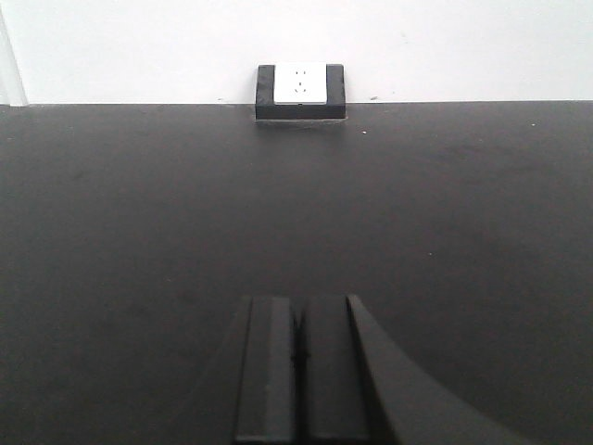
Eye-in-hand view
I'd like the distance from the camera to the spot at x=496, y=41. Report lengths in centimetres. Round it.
77
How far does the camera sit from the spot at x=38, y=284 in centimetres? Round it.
39
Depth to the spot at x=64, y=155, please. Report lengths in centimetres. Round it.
63
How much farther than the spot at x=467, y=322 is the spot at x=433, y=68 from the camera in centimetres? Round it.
46
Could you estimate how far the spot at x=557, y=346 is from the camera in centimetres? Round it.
32
